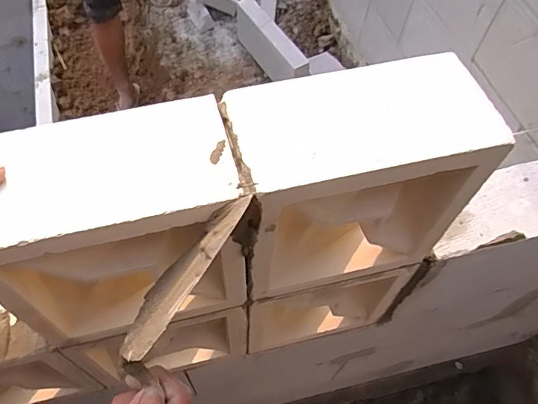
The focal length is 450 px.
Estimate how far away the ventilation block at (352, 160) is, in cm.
42.0
